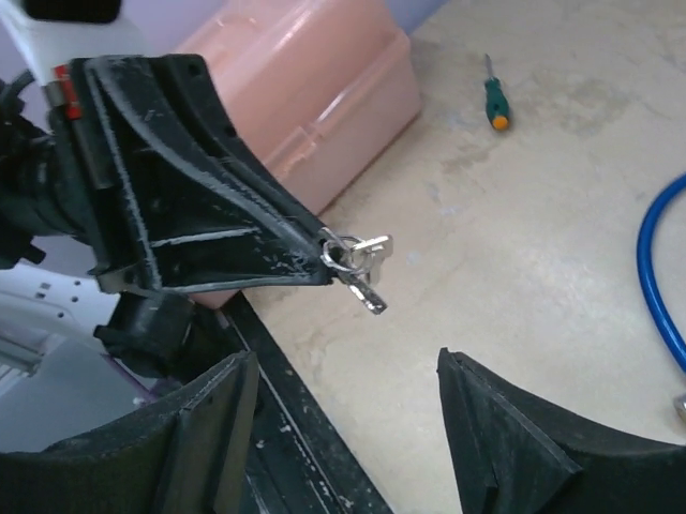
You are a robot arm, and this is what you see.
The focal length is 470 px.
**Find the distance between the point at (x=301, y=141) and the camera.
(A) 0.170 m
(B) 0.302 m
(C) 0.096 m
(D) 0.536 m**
D

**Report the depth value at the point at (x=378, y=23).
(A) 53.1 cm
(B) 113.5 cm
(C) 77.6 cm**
A

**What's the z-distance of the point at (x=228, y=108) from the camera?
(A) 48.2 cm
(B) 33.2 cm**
A

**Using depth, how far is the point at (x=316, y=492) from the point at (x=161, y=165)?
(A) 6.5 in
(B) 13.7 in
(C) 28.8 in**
B

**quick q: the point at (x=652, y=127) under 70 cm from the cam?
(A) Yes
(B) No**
A

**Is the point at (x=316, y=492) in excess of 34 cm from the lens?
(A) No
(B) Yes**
B

